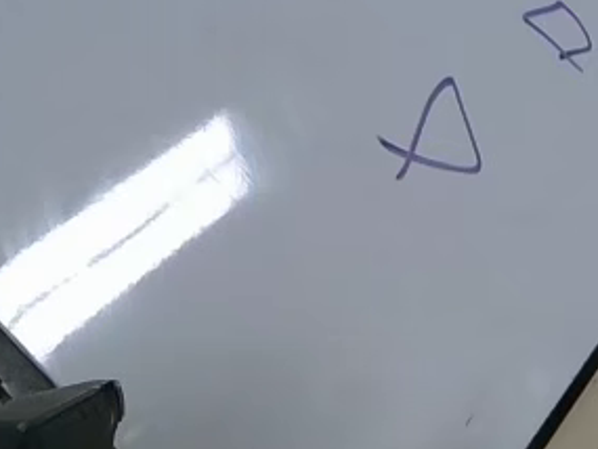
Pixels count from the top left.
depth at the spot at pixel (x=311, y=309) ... 208 millimeters.
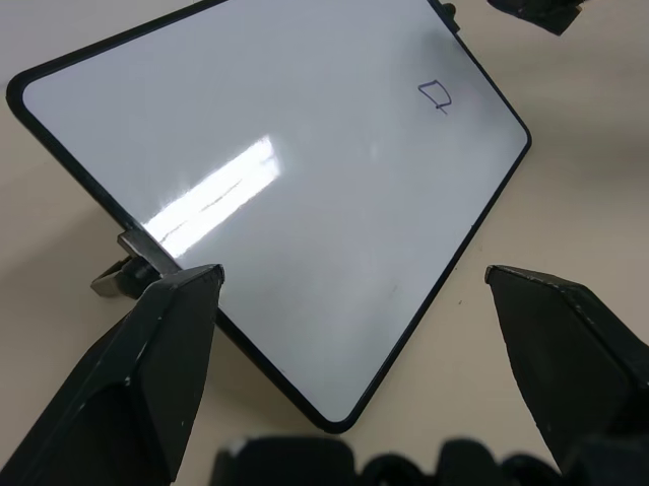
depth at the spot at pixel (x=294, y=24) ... 228 millimeters.
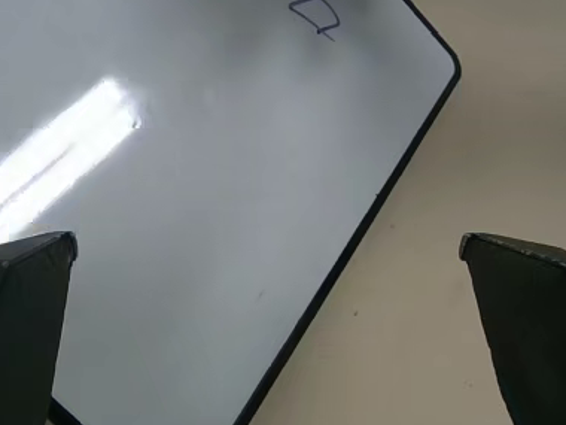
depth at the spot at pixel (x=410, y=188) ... 283 millimeters.
